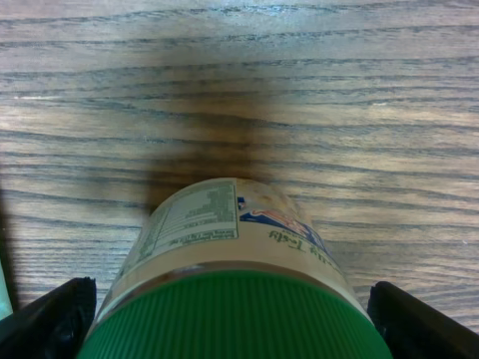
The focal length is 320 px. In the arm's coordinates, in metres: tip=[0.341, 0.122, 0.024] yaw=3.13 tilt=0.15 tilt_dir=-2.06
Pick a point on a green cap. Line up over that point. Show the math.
Green cap: pixel (229, 314)
Going straight down, the gripper lands at: (228, 245)
Offset right in the image: about -0.003 m
Offset up in the image: about 0.025 m (as if seen from straight overhead; perspective puts the point's pixel below the landing spot)
Image right, in the arm's axes = (cos(yaw), sin(yaw)) = (cos(3.13), sin(3.13)) = (-1.000, 0.012)
Image up, in the arm's axes = (-sin(yaw), cos(yaw)) = (-0.012, -1.000)
Move = offset right * image right + offset up * image up = -0.003 * (-1.000, 0.012) + 0.025 * (-0.012, -1.000) = (0.003, -0.025) m
Goal = tip + move = (0.341, 0.122) + (0.003, -0.025) = (0.344, 0.097) m
Distance to move = sqrt(0.003^2 + (-0.025)^2) = 0.025 m
Lined up before moving (within 0.02 m)? 0.025 >= 0.02, so no
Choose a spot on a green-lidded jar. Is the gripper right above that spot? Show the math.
Green-lidded jar: pixel (231, 289)
Going straight down, the gripper lands at: (228, 245)
Offset right in the image: about -0.002 m
Offset up in the image: about 0.027 m (as if seen from straight overhead; perspective puts the point's pixel below the landing spot)
Image right, in the arm's axes = (cos(yaw), sin(yaw)) = (cos(3.13), sin(3.13)) = (-1.000, 0.012)
Image up, in the arm's axes = (-sin(yaw), cos(yaw)) = (-0.012, -1.000)
Move = offset right * image right + offset up * image up = -0.002 * (-1.000, 0.012) + 0.027 * (-0.012, -1.000) = (0.002, -0.027) m
Goal = tip + move = (0.341, 0.122) + (0.002, -0.027) = (0.343, 0.095) m
Distance to move = sqrt(0.002^2 + (-0.027)^2) = 0.027 m
Lined up (within 0.02 m)? 0.027 >= 0.02, so no
